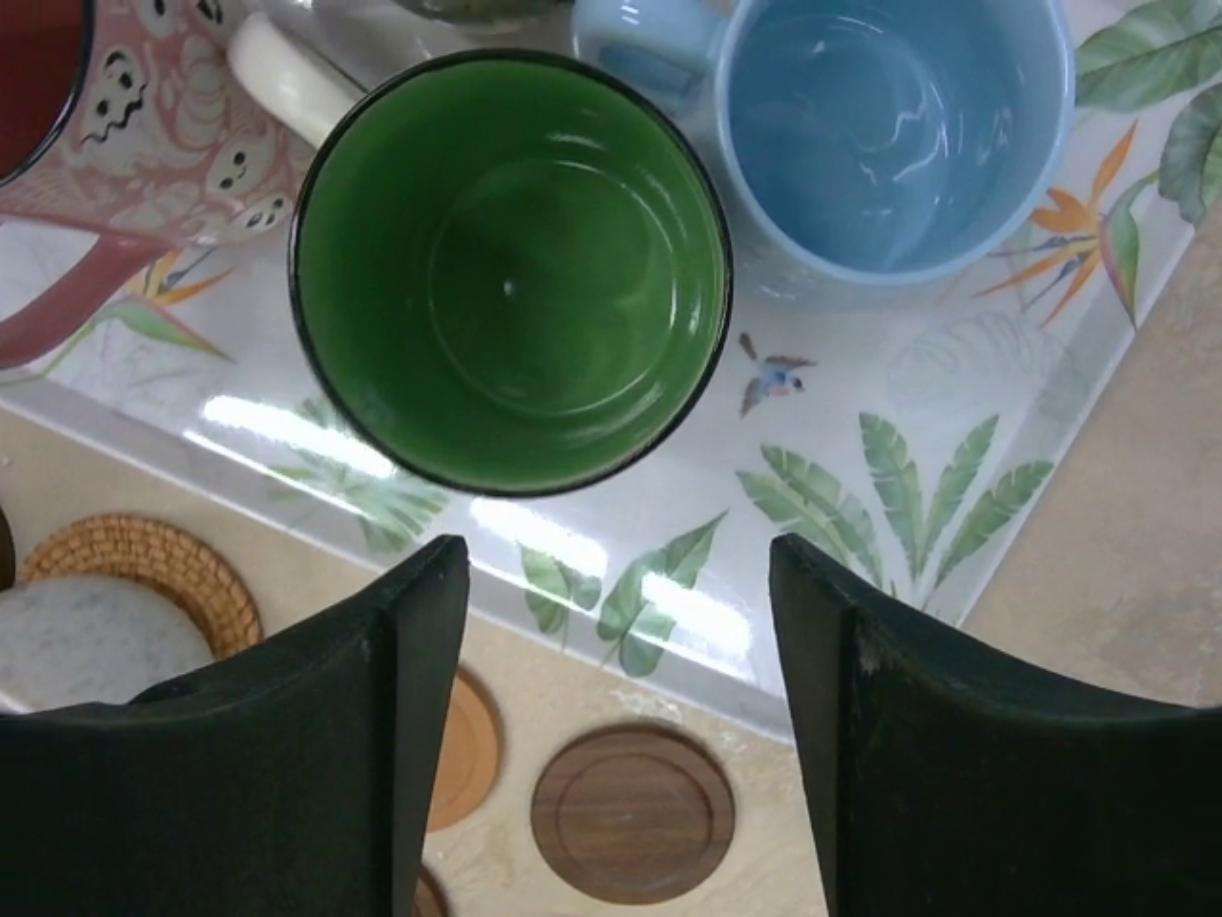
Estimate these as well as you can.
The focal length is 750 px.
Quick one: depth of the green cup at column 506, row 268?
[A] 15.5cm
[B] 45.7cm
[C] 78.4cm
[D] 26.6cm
D
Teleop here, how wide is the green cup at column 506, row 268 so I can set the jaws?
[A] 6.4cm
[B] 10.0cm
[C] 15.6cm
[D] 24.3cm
B
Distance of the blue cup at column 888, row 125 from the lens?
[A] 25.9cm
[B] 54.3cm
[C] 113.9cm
A
